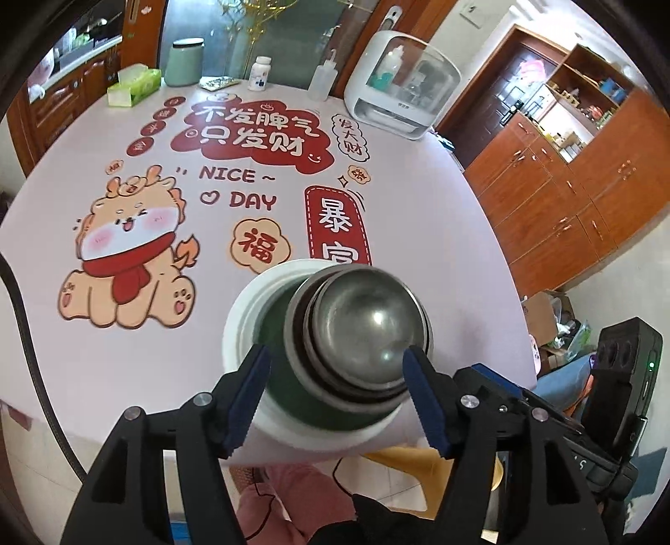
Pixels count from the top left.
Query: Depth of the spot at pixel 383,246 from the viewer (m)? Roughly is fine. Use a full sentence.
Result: In this image, the depth of the spot at pixel 383,246 is roughly 0.41 metres.
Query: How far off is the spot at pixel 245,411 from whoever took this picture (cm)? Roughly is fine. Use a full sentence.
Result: The distance between the lens and the spot at pixel 245,411 is 8 centimetres.
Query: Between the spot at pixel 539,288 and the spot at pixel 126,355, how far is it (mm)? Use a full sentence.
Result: A straight line from the spot at pixel 126,355 to the spot at pixel 539,288 would be 2103 millimetres long.
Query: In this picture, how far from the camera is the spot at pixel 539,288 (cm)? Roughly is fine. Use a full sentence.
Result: The camera sees the spot at pixel 539,288 at a depth of 142 centimetres.
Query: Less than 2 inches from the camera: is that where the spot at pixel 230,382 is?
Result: no
